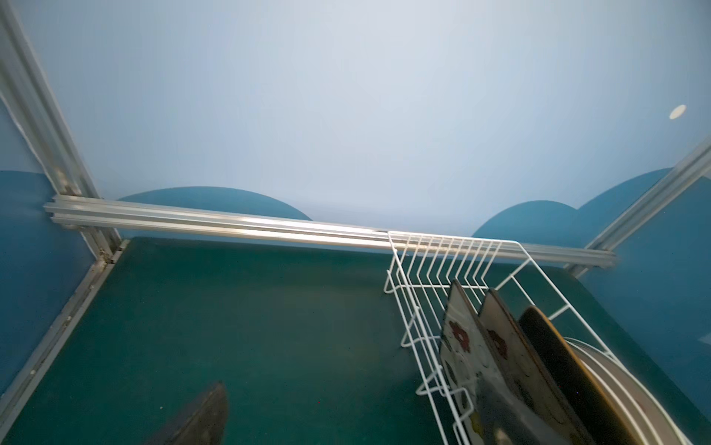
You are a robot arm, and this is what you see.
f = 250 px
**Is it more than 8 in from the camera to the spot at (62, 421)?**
Yes

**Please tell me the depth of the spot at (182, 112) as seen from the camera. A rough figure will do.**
It's roughly 14 in from the lens.

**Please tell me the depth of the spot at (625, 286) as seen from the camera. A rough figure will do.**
26 in, roughly.

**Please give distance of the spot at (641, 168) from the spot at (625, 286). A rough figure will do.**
Looks like 11 in.

